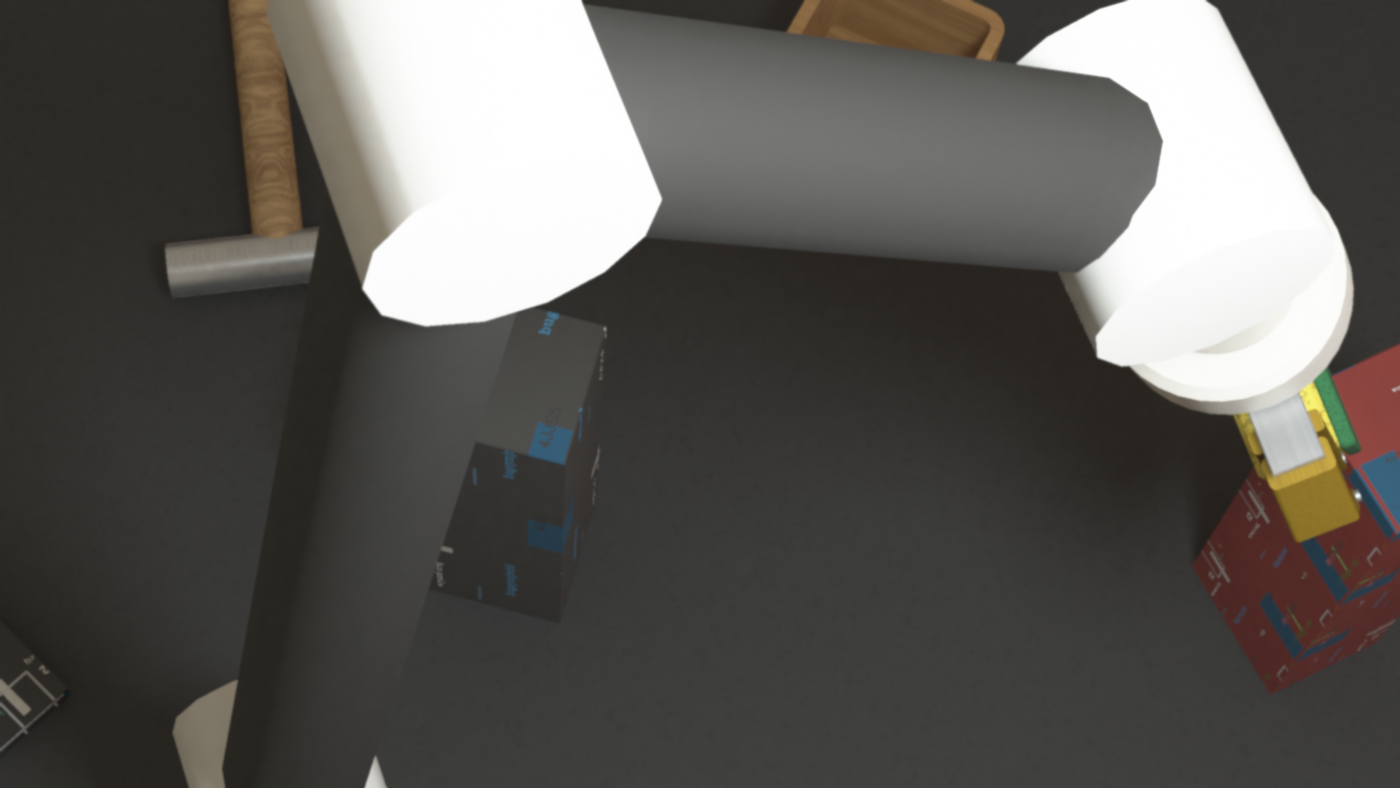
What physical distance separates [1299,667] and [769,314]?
1.032 feet

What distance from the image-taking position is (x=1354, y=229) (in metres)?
1.409

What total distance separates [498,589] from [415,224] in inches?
26.05

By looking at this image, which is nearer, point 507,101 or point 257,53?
point 507,101

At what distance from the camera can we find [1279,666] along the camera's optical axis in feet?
4.178

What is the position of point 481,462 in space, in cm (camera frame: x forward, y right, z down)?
(113.8, -9.2, 2.9)

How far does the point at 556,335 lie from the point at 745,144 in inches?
18.56

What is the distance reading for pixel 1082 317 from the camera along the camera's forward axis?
785 millimetres

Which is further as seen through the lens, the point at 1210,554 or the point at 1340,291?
the point at 1210,554

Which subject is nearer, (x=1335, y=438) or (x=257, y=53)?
(x=1335, y=438)

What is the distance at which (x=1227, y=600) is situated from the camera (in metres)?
1.299

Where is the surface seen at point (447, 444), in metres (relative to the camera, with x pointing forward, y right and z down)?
(0.774, -0.072, 0.014)

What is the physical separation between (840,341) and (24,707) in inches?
17.13

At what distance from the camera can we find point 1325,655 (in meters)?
1.275

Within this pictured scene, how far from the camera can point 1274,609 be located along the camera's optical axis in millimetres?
1253

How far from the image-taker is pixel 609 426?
52.64 inches

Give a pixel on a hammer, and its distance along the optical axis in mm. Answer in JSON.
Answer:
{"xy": [267, 179], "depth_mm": 1355}

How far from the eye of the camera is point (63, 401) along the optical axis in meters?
1.326
